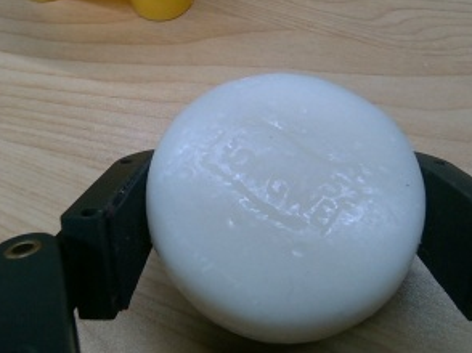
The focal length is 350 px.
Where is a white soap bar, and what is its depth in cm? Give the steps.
Position in the image: (284, 183)
Endpoints: (158, 145), (407, 269)
Size in pixels = √((407 − 158)² + (269 − 145)²) = 278 px
True size ≈ 6.0 cm
Distance from the camera = focal length × true size / size in pixels = 350 × 6.0 / 278 = 7.6 cm
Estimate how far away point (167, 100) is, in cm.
13.5
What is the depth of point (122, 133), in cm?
12.8
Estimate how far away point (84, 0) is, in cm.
16.6
